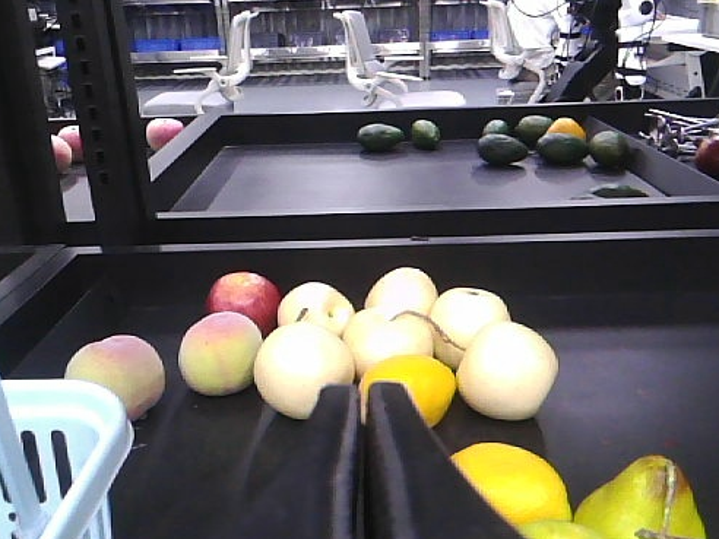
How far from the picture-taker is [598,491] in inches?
17.56

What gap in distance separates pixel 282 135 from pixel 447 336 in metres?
1.017

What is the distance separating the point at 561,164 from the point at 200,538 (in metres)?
1.044

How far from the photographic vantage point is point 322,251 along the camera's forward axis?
81.3 centimetres

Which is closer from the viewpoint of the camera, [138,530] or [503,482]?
[503,482]

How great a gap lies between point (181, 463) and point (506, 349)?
272 millimetres

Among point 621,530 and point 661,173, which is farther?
point 661,173

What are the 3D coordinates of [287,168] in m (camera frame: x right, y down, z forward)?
(-0.140, -0.194, 1.389)

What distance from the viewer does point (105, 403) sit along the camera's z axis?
37.5cm

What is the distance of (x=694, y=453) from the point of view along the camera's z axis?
0.559 meters

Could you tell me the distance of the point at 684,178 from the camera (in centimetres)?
111.6

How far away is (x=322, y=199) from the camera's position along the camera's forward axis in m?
1.195

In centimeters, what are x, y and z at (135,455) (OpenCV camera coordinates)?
(-18.0, 14.9, 58.5)

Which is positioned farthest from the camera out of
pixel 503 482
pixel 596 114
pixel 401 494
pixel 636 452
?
pixel 596 114

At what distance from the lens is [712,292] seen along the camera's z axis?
82.2 centimetres

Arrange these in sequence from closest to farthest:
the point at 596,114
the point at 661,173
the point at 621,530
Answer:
the point at 621,530, the point at 661,173, the point at 596,114

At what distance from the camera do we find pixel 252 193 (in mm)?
1244

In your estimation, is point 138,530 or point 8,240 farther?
point 8,240

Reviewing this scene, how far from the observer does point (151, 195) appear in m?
0.903

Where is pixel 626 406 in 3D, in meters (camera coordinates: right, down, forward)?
(0.226, 0.117, 0.621)

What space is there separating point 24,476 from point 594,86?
238.2 centimetres

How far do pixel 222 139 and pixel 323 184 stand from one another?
1.268 ft

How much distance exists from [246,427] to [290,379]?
6.9 cm
